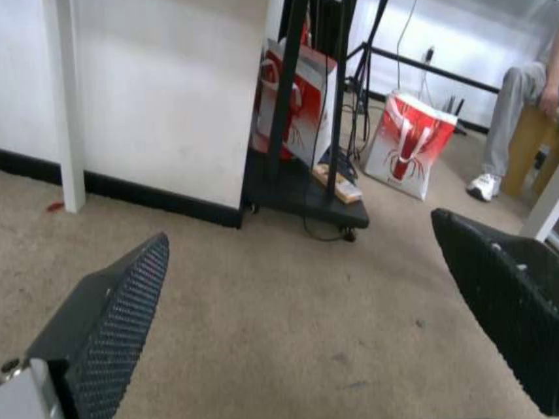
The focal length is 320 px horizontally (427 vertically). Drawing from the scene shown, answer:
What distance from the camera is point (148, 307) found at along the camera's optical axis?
9.9 cm

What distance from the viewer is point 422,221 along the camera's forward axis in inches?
52.02

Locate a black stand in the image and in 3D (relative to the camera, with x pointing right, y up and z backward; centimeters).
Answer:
(303,127), at (8.3, 20.5, -106.6)

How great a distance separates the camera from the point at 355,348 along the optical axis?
744mm

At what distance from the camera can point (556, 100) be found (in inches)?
64.57

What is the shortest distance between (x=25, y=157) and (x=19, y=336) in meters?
0.463

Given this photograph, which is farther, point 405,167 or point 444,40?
point 444,40

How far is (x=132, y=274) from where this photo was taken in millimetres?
89

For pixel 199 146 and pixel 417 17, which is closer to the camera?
pixel 199 146

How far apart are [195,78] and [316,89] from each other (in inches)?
14.62

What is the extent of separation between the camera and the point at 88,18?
28.43 inches

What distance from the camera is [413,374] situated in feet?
2.408

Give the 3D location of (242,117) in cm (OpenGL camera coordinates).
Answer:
(-9.6, 18.1, -82.9)

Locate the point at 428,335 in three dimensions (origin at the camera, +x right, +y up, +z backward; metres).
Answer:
(0.396, -0.250, -0.845)

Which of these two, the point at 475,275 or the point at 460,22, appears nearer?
the point at 475,275

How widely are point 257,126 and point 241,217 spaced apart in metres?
0.349

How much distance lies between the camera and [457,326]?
35.50 inches

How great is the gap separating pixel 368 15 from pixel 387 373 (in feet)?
7.999
